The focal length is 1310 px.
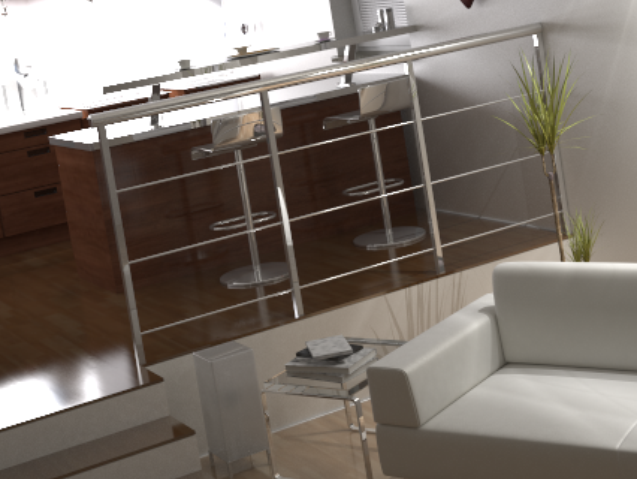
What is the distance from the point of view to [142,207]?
6782 mm

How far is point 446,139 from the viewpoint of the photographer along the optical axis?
23.9ft

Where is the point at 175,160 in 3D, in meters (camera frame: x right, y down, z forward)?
(-0.75, -0.41, 6.84)

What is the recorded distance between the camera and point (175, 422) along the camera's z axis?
17.1ft

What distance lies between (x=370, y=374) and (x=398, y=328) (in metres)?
1.48

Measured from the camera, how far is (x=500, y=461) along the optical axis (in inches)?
173

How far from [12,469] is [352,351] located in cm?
134

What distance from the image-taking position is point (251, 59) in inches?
267

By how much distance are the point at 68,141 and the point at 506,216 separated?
234 centimetres

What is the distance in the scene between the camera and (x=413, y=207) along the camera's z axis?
24.9 feet

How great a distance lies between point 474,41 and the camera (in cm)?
613

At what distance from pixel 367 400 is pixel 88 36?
13.1ft

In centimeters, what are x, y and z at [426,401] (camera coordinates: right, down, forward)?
(36, 54, 460)

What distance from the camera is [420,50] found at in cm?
599

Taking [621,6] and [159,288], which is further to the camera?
[159,288]

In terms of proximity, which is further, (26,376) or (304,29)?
(304,29)

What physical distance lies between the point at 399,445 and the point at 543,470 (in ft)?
1.76

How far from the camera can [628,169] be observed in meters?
6.06

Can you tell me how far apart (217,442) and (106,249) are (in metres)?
1.66

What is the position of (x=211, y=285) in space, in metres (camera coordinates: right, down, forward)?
(-0.54, 0.22, 6.65)

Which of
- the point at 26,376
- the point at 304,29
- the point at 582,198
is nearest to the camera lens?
the point at 26,376

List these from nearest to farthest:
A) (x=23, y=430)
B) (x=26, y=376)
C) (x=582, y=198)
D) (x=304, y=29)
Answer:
(x=23, y=430) → (x=26, y=376) → (x=582, y=198) → (x=304, y=29)

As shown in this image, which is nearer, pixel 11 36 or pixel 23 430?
pixel 23 430
